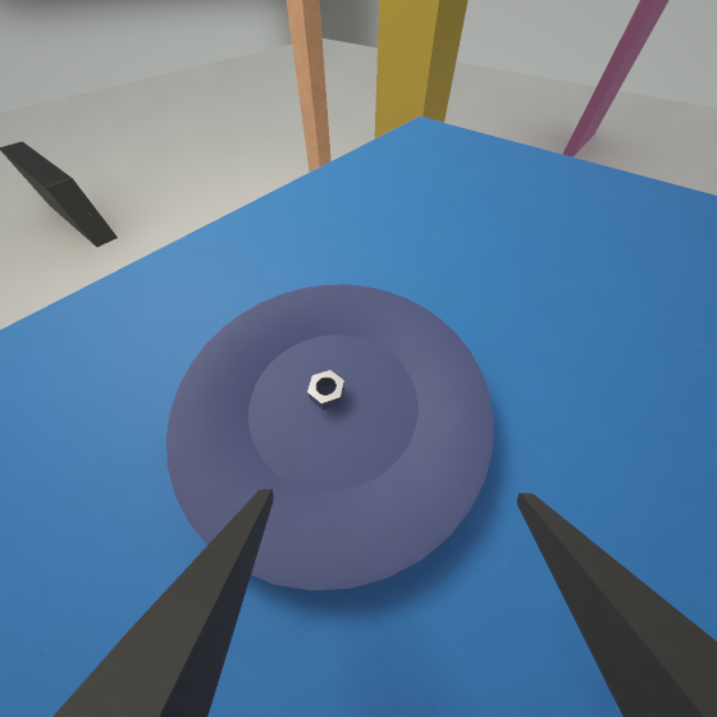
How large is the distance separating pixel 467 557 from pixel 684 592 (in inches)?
3.67

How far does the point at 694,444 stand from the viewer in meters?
0.16

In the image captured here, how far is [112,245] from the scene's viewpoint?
1487mm

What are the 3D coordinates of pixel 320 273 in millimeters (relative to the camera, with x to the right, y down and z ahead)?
(-32, -73, 248)

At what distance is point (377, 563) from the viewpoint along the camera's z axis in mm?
122

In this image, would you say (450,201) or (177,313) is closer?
(177,313)

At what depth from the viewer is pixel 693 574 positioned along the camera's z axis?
131 mm

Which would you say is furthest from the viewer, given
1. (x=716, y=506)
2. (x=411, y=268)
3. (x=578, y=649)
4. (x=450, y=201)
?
(x=450, y=201)

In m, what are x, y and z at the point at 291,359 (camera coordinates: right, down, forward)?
(-0.045, 0.000, 0.193)

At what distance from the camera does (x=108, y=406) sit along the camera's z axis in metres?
0.18

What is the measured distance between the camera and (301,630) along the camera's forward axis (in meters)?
0.12

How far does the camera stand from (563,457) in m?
0.16

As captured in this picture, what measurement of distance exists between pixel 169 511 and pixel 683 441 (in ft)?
0.93

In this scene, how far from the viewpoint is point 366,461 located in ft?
0.51

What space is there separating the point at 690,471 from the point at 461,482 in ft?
0.42

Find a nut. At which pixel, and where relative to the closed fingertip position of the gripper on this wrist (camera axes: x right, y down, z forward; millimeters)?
[323,382], offset (-33, -29, 85)

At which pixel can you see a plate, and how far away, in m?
[342, 459], 0.157 m

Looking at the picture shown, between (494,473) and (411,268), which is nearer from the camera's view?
(494,473)

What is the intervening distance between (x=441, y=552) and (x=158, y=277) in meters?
0.28
